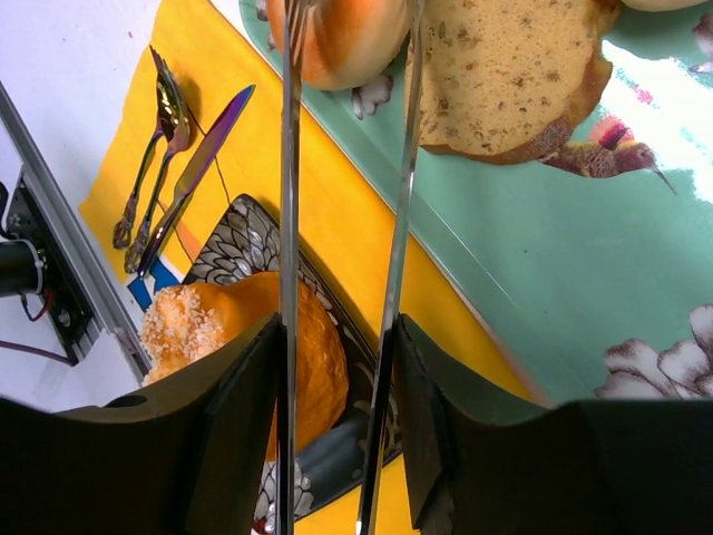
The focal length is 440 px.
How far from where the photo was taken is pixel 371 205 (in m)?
0.257

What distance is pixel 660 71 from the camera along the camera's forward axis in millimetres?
176

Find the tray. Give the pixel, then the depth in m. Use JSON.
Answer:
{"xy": [579, 280], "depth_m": 0.204}

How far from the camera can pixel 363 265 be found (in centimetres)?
26.4

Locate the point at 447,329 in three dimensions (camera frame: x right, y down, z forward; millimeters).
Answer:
(50, 30, 241)

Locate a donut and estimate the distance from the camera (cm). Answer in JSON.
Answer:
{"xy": [340, 27], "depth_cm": 19.7}

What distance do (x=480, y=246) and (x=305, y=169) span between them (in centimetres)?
12.2

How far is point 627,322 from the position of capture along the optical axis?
196 mm

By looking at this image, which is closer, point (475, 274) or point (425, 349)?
point (425, 349)

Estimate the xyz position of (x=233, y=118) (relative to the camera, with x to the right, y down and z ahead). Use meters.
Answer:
(-0.089, -0.112, 0.314)

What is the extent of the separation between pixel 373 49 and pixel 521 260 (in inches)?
4.87

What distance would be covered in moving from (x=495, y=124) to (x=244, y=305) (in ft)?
0.504

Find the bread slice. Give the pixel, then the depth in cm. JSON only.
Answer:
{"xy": [501, 67], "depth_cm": 18.8}

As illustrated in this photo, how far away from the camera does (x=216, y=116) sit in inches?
12.72

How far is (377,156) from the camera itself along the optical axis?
0.836 ft

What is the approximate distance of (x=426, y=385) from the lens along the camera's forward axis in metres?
0.087

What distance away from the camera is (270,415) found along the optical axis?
0.365ft

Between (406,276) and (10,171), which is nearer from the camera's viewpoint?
(406,276)

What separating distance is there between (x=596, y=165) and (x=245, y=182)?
223 millimetres

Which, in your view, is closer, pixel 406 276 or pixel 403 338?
pixel 403 338
